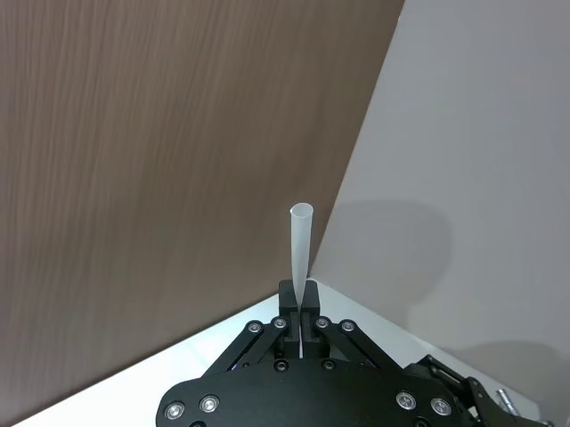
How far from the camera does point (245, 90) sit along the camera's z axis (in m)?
0.416

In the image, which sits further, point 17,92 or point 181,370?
point 181,370

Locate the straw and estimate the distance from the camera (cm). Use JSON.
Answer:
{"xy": [300, 250], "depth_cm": 14.9}

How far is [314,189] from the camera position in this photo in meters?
0.688

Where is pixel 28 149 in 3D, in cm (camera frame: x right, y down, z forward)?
(-19.0, -4.9, 25.9)

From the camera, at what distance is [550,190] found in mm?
577

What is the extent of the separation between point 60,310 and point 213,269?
0.214 m

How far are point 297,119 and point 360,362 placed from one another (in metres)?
0.451

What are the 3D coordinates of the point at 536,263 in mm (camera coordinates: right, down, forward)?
(442, 84, 607)

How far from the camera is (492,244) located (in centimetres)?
64.1

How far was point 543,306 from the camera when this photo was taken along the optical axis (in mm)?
613

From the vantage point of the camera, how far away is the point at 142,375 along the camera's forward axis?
435mm

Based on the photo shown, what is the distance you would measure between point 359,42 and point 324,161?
213 mm

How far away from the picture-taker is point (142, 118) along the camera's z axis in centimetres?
32.4

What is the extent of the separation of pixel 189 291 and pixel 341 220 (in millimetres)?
418

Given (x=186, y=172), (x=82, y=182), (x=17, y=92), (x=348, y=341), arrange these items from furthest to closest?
(x=186, y=172) → (x=82, y=182) → (x=17, y=92) → (x=348, y=341)

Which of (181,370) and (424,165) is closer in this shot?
(181,370)

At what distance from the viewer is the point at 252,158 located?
1.584ft
